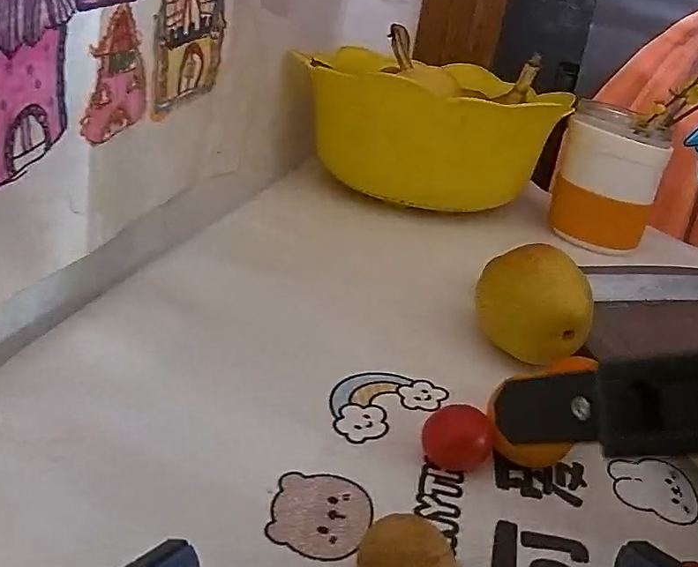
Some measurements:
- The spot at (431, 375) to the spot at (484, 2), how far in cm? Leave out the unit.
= 41.4
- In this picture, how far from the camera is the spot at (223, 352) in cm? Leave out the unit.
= 26.6
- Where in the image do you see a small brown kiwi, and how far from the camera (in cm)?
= (408, 564), 15.0 cm
